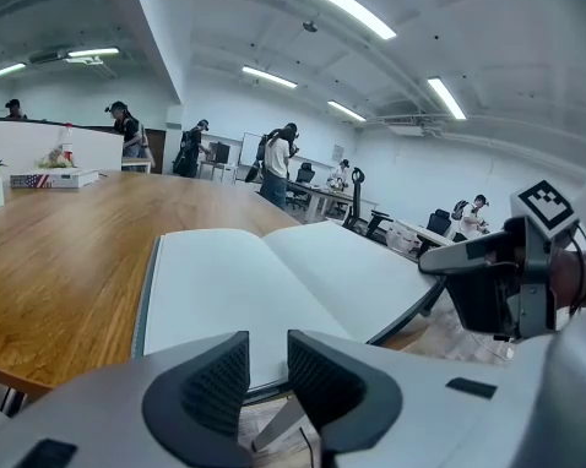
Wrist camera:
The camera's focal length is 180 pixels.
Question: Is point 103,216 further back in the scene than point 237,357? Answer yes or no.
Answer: Yes.

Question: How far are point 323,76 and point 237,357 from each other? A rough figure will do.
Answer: 214 inches.

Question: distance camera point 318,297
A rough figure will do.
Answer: 7 inches.

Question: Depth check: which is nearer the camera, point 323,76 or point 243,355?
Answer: Point 243,355.

